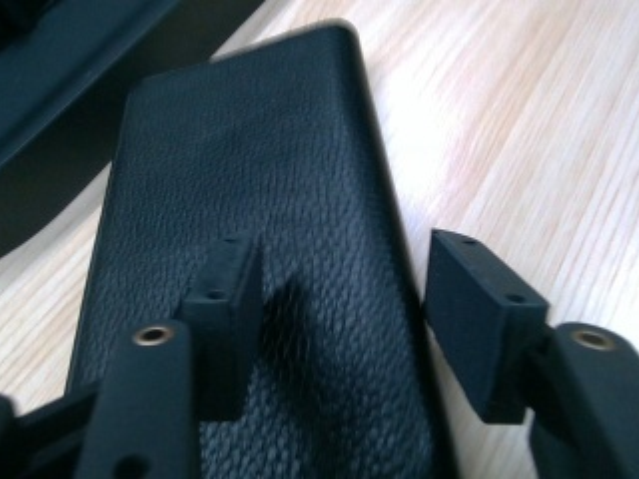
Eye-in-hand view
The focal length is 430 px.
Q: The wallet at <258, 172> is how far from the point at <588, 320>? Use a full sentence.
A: Between the point at <588, 320> and the wallet at <258, 172>, the distance is 9.4 cm.
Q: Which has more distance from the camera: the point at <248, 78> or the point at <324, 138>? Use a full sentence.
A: In terms of distance to the camera, between the point at <324, 138> and the point at <248, 78> the larger belongs to the point at <248, 78>.
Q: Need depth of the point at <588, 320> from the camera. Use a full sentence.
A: From where the picture was taken, the point at <588, 320> is about 11.0 cm away.
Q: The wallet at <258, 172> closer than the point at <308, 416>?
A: no
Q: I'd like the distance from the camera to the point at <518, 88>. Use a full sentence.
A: The camera's distance to the point at <518, 88> comes out to 15.4 cm.
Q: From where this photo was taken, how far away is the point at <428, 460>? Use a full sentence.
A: Judging by eye, the point at <428, 460> is 7.6 cm from the camera.
